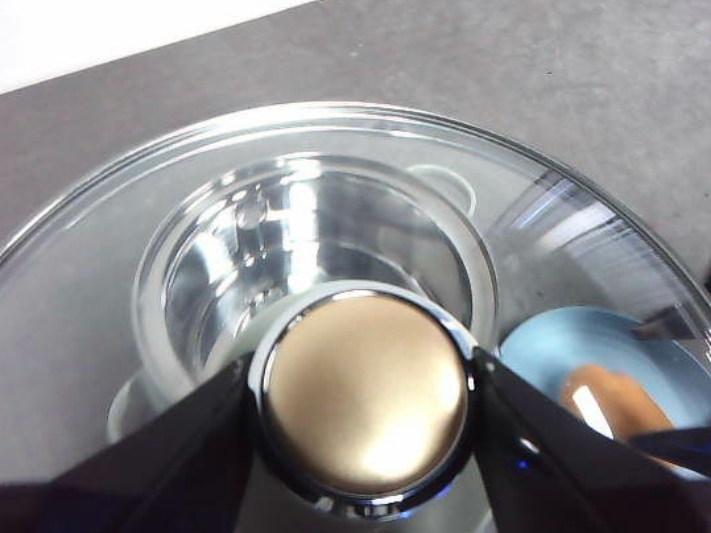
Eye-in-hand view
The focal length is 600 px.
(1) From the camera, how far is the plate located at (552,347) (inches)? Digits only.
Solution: 20.6
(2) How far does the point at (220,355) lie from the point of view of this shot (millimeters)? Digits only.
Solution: 193
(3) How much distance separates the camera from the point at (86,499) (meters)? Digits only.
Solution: 0.070
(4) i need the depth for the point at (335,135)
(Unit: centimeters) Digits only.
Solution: 20.0
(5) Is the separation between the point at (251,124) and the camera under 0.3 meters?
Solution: yes
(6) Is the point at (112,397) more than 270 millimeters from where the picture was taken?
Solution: yes
